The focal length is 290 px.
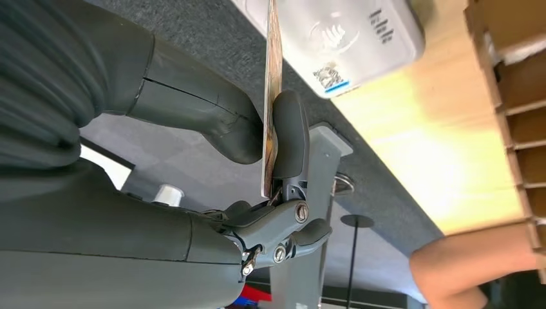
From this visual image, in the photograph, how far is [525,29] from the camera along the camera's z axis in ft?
0.40

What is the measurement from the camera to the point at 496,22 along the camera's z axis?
0.425 feet

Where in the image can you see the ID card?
[272, 96]
